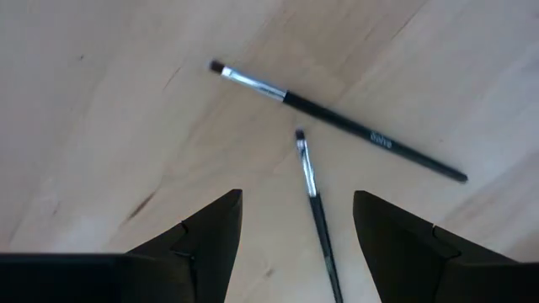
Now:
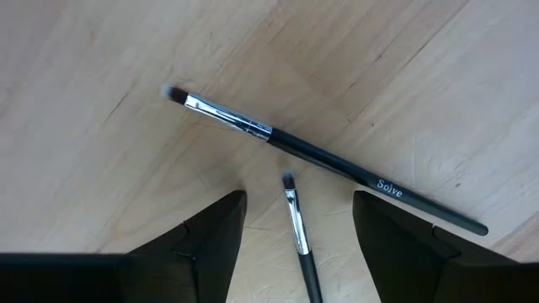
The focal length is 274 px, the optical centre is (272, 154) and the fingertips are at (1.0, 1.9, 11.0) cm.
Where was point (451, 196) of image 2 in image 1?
[435, 149]
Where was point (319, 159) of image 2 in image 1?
[324, 117]
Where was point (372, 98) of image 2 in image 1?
[365, 68]
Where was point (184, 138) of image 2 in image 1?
[222, 100]
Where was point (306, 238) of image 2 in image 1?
[315, 183]
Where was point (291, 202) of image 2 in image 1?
[302, 152]
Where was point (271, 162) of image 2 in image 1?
[287, 119]
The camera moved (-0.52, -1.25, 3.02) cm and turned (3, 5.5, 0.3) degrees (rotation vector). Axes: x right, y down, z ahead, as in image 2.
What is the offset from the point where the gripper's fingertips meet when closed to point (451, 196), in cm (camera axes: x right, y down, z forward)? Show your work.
In image 1: (435, 149)
Lens distortion: small
Without the rotation = (435, 149) rotated by (-3, -5.5, -0.3) degrees = (401, 163)
Shift in x = 401 - 451 = -50 px
Pixels from centre = 401 - 272 = 129 px
Depth = (focal length · move right - pixels from centre · move ahead) / shift = (274 · (-0.52) - 129 · 3.02) / (-50) = (-142.48 - 389.58) / (-50) = -532.06 / (-50) = 10.6 cm
Right of the camera ≈ 7.1 cm
Down from the camera ≈ 1.7 cm
Offset = (right, down, depth) - fingertips = (7.1, 1.7, 10.6) - (1.0, 1.9, 11.0) = (6.1, -0.2, -0.4) cm
If I closed now, would that point be between the fingertips? no
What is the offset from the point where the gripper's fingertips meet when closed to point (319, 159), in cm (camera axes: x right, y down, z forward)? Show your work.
In image 1: (324, 117)
Lens distortion: small
Without the rotation = (324, 117) rotated by (-3, -5.5, -0.3) degrees = (297, 132)
Shift in y = 132 - 159 = -27 px
Pixels from centre = 132 - 154 = -22 px
Depth = (focal length · move down - pixels from centre · move ahead) / shift = (274 · (-1.25) - (-22) · 3.02) / (-27) = (-342.5 - (-66.44)) / (-27) = -276.06 / (-27) = 10.2 cm
Right of the camera = (x - centre x) · depth / focal length = (319 - 272) · 10.2 / 274 = 1.7 cm
Down from the camera = (y - centre y) · depth / focal length = (159 - 154) · 10.2 / 274 = 0.2 cm
Offset = (right, down, depth) - fingertips = (1.7, 0.2, 10.2) - (1.0, 1.9, 11.0) = (0.7, -1.7, -0.8) cm
If I closed now, would that point be between the fingertips? no
